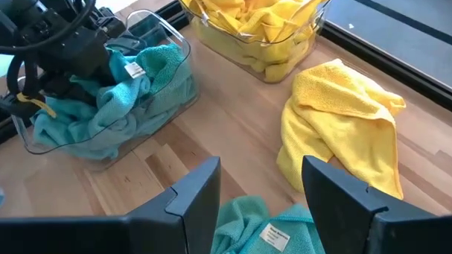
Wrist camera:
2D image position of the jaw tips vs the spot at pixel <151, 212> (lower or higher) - higher
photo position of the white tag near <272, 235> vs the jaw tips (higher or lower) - lower
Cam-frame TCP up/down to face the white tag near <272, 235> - down
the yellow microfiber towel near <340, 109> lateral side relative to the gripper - right
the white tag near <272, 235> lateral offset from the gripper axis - 3 cm to the right
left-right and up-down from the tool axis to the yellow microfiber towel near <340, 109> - 14 cm to the right, 5 cm down
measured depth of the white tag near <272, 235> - 30 cm
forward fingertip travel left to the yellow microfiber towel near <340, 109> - 26 cm
